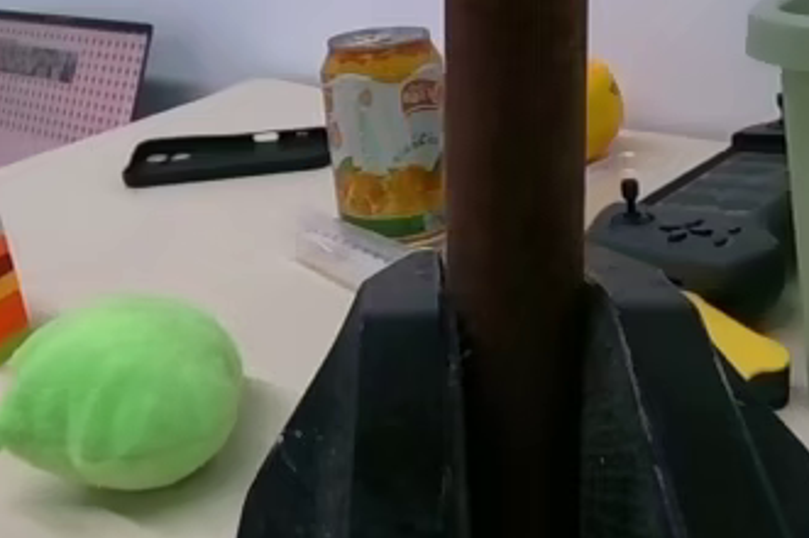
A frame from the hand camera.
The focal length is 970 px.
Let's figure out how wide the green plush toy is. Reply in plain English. The physical width of the green plush toy comes out to 8.0 cm.
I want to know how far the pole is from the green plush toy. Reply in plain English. Going straight from the pole to the green plush toy covers 27.3 cm.
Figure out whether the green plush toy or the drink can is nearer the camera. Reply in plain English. Of the two, the drink can and the green plush toy, the one nearest the camera is the green plush toy.
